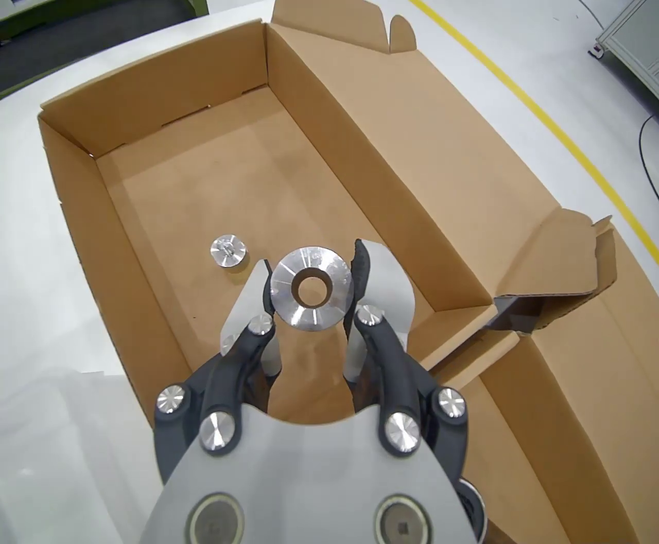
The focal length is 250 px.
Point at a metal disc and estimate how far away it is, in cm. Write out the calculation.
Pixel: (314, 261)
Edge pixels: (311, 246), (311, 330)
Span in the image = 330 − 246 = 84 px
Real span ≈ 3.9 cm
Distance from the camera = focal length × real span ÷ span in the image = 250 × 3.9 ÷ 84 = 11.6 cm
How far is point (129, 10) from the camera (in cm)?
59.2
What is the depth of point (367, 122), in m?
0.199
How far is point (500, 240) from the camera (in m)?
0.192
